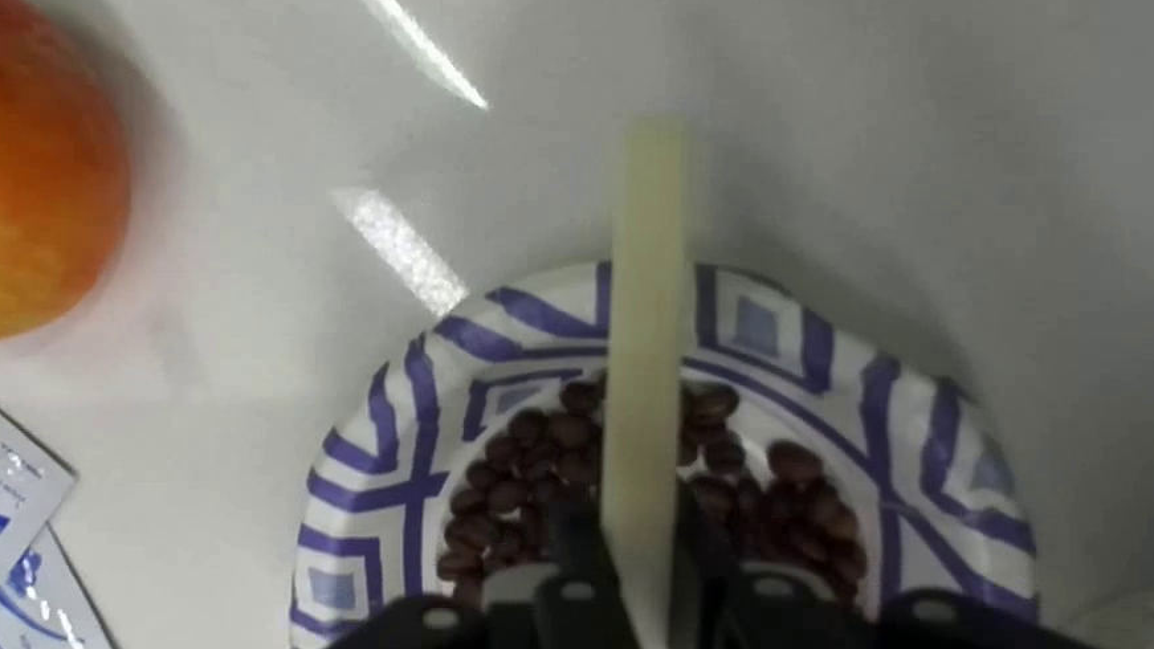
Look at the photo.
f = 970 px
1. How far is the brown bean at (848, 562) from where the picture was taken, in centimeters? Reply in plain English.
The picture puts the brown bean at (848, 562) at a depth of 21.2 centimeters.
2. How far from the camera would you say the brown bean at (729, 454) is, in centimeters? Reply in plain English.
The brown bean at (729, 454) has a depth from the camera of 21.6 centimeters.
